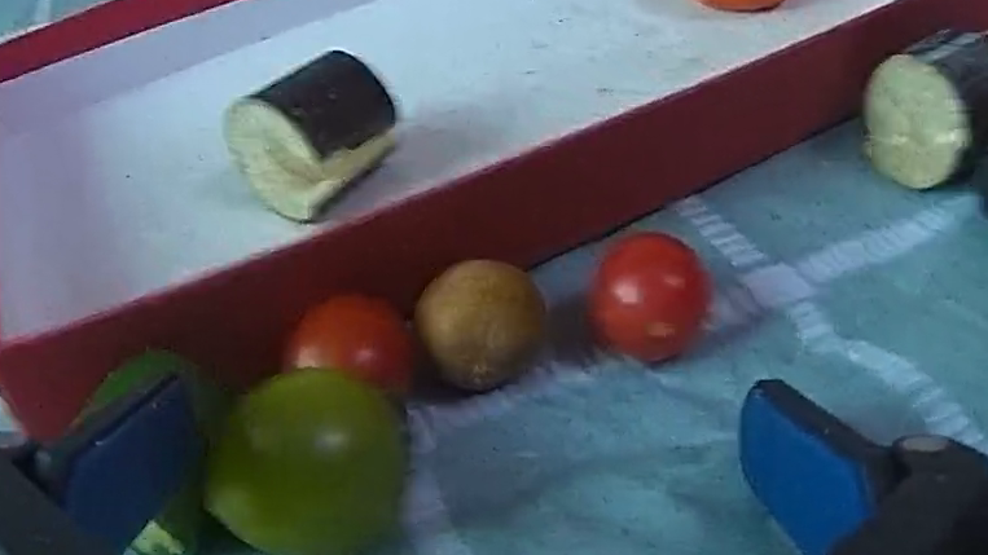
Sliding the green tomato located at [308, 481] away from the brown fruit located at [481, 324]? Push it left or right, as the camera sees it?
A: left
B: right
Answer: A: left
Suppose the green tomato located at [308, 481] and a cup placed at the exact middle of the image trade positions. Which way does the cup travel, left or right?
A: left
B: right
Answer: A: left
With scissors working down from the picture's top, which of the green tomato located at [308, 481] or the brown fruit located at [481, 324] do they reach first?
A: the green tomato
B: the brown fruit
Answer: B: the brown fruit
